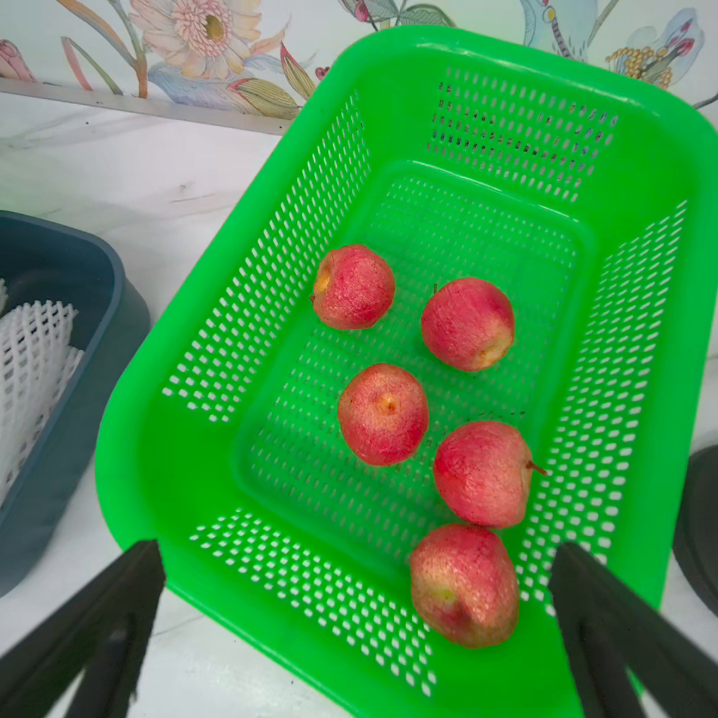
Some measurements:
> distance camera the bare red apple @ [465, 584]
Use a full sentence.
The bare red apple @ [465, 584] has a depth from the camera of 208 mm.
> Hey, how wide's the bare red apple @ [465, 584]? Use a full sentence.
Side to side, the width of the bare red apple @ [465, 584] is about 56 mm.
